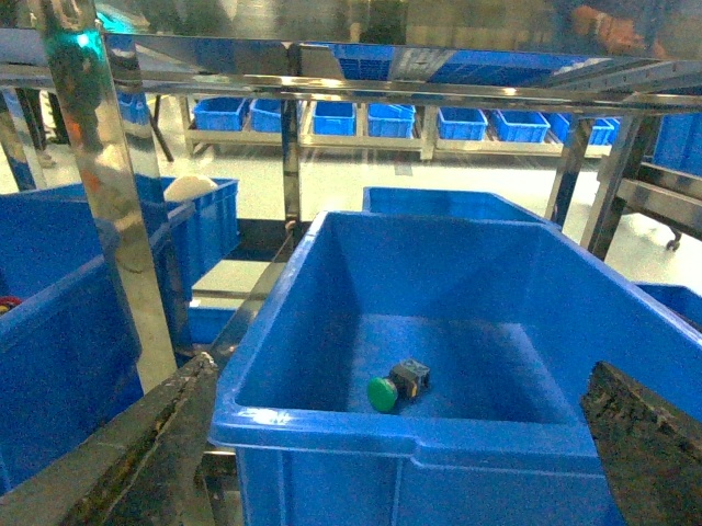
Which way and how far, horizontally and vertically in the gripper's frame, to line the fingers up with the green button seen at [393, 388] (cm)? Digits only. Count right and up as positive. 2.4, -28.4
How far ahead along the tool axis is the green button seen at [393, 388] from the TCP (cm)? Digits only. 27.8
